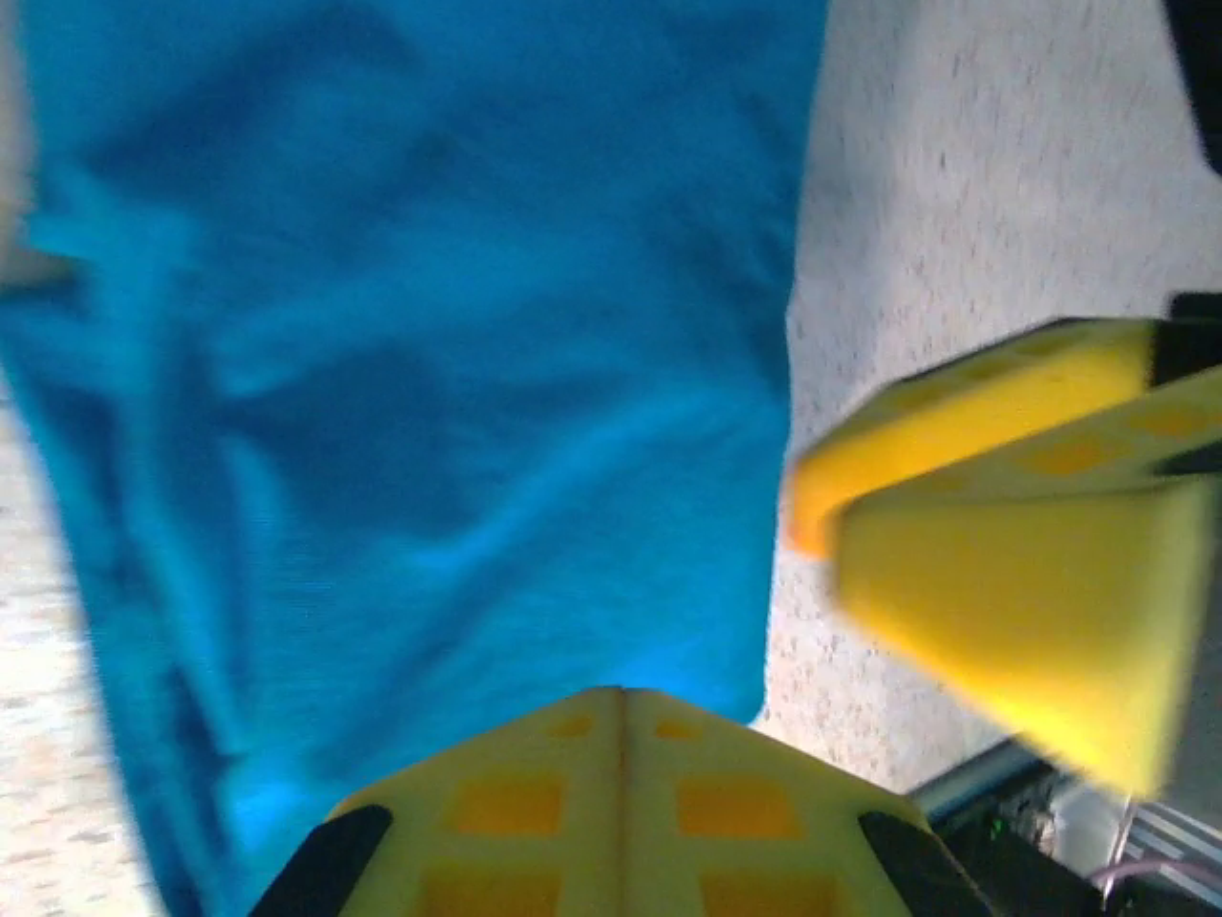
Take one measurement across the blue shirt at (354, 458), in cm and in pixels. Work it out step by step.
Actual span ≈ 15.0 cm
Endpoints: (42, 458), (783, 458)
Span in pixels = 783 - 42 = 741 px
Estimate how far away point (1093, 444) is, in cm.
8.7
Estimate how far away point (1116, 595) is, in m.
0.07
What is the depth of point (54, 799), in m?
0.15
